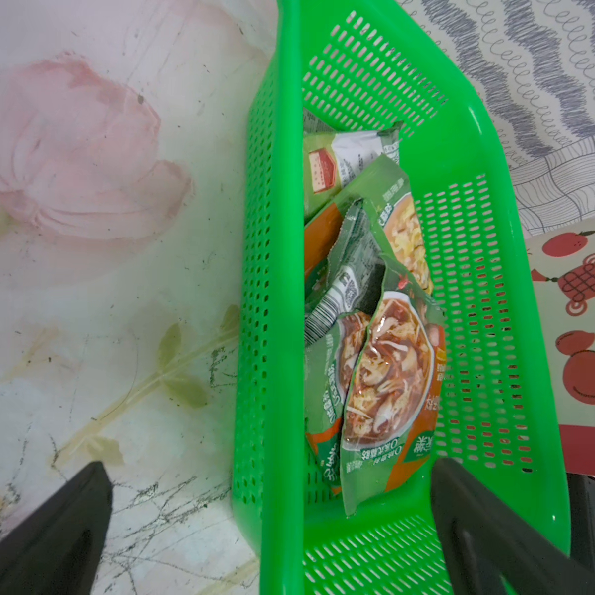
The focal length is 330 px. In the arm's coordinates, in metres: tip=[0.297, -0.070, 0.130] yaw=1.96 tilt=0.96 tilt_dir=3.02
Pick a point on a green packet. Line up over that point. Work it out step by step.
Green packet: at (391, 407)
Spot straight below the gripper: (155, 446)
Offset right in the picture ≈ 0.141 m
Offset up in the picture ≈ 0.018 m
Picture right, in the arm's axes = (cos(yaw), sin(yaw)) = (cos(1.96), sin(1.96)) = (-0.379, 0.925)
Picture up, in the arm's axes = (-sin(yaw), cos(yaw)) = (-0.925, -0.379)
Move = offset right × picture right + offset up × picture up = 0.141 × (-0.379, 0.925) + 0.018 × (-0.925, -0.379) = (-0.070, 0.124) m
Goal = tip + move = (0.297, -0.070) + (-0.070, 0.124) = (0.227, 0.054) m
Distance to move = √((-0.070)² + 0.124²) = 0.142 m
Lined up before moving (within 0.02 m)? 0.142 ≥ 0.02, so no
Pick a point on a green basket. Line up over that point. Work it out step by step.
Green basket: at (358, 65)
Spot straight below the gripper: (155, 446)
Offset right in the picture ≈ 0.110 m
Offset up in the picture ≈ 0.260 m
Picture right, in the arm's axes = (cos(yaw), sin(yaw)) = (cos(1.96), sin(1.96)) = (-0.379, 0.925)
Picture up, in the arm's axes = (-sin(yaw), cos(yaw)) = (-0.925, -0.379)
Move = offset right × picture right + offset up × picture up = 0.110 × (-0.379, 0.925) + 0.260 × (-0.925, -0.379) = (-0.282, 0.003) m
Goal = tip + move = (0.297, -0.070) + (-0.282, 0.003) = (0.015, -0.067) m
Distance to move = √((-0.282)² + 0.003²) = 0.282 m
Lined up before moving (within 0.02 m)? 0.282 ≥ 0.02, so no
